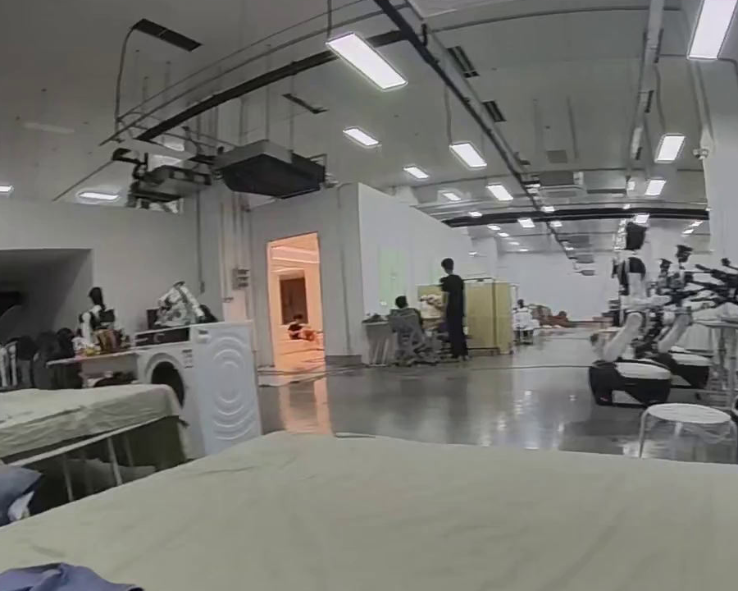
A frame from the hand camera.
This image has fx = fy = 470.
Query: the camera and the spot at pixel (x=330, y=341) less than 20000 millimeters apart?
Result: yes
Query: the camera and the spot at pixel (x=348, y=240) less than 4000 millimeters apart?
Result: no
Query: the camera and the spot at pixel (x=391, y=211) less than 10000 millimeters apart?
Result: yes
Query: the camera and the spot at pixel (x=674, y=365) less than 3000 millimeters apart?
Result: no
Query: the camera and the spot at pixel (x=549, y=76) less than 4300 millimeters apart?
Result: no
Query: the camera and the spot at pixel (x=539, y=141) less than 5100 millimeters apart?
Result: no
